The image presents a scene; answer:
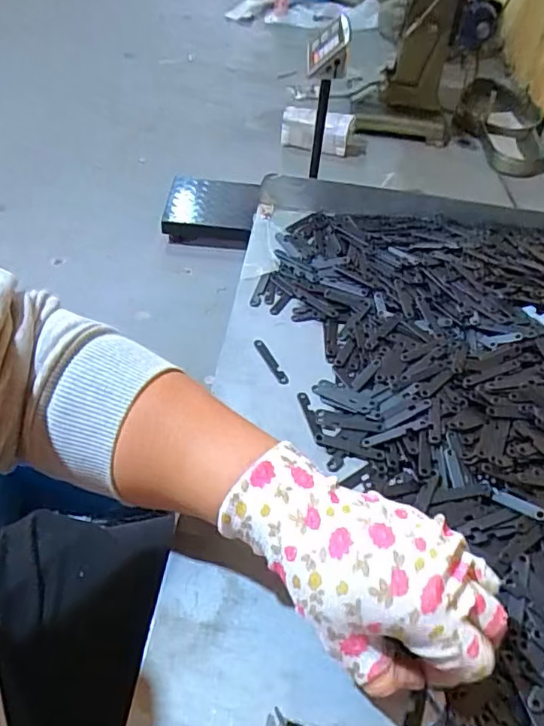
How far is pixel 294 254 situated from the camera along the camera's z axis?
0.58 metres

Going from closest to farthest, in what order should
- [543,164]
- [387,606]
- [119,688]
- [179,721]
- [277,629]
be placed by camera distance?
[387,606] < [179,721] < [277,629] < [119,688] < [543,164]

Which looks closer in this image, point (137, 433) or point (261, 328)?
point (137, 433)

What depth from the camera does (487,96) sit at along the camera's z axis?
8.104ft

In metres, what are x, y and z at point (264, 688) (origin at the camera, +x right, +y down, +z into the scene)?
(-0.004, 0.176, 0.309)

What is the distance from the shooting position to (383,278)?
549 mm

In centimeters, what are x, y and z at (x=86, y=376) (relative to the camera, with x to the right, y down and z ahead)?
(-10.6, 0.7, 32.4)

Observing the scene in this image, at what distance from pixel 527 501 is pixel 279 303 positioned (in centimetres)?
26.7

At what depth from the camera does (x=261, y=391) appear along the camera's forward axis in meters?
0.46

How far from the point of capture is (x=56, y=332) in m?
0.33

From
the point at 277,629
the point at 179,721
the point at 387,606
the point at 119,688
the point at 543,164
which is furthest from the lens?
the point at 543,164

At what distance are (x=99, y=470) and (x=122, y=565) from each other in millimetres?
245

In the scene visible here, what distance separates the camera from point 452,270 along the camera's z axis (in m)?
0.55

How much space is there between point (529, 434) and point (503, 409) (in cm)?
2.6

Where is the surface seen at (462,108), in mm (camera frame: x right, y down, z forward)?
(820, -1096, 2462)

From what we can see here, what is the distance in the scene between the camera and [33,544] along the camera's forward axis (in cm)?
54.0

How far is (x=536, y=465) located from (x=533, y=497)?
2.6cm

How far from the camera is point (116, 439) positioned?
0.31 metres

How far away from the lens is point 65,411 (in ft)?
1.05

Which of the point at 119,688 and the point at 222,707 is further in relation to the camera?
the point at 119,688

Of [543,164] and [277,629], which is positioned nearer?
[277,629]

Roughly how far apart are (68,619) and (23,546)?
0.08 meters
